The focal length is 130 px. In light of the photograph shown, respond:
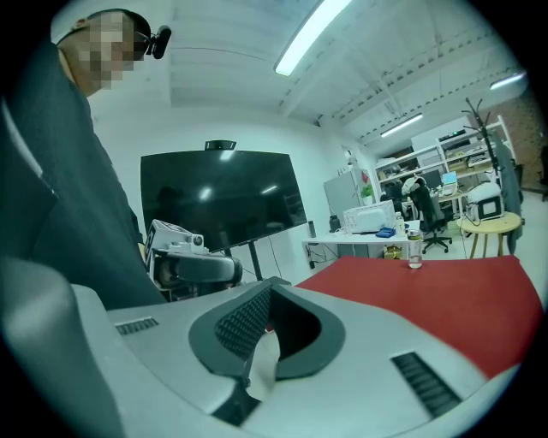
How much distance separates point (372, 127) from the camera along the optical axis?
2633mm

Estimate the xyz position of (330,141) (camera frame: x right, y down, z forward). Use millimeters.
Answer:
(1132, -1503, 2205)

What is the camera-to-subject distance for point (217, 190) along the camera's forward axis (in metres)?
0.856

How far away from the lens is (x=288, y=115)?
1972mm

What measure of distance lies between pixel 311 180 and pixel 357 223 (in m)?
1.014

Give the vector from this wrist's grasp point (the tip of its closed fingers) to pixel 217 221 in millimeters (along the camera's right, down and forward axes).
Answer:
(-360, -31, 726)

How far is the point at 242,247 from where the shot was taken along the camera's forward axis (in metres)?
1.292

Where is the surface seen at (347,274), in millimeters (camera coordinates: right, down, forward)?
(414, 313, 626)

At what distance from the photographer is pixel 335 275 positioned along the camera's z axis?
661mm

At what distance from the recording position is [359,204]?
5.030 ft

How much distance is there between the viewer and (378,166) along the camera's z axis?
2965 millimetres

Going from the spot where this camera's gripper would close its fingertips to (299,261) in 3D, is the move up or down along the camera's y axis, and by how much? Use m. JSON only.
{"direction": "down", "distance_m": 0.516}

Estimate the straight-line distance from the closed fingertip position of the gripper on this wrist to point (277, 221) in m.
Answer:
0.962

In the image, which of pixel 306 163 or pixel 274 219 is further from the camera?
pixel 306 163

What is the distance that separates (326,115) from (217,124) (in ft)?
7.107

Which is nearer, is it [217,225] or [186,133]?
[217,225]

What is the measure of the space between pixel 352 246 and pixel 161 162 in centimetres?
229.8

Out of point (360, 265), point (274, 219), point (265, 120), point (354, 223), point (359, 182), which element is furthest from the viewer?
point (265, 120)

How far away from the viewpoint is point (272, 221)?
1044 millimetres

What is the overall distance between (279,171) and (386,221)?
106.8 cm

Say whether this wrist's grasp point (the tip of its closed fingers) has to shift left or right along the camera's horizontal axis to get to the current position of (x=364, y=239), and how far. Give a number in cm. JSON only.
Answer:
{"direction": "right", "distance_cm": 80.3}

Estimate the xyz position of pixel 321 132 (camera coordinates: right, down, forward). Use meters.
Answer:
(1.010, -1.768, 2.285)

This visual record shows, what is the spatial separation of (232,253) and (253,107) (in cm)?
216.8

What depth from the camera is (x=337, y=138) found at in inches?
83.25

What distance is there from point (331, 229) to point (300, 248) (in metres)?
0.484

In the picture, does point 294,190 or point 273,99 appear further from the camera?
point 273,99

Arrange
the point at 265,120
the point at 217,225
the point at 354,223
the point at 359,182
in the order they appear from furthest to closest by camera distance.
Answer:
the point at 265,120 > the point at 359,182 > the point at 354,223 > the point at 217,225
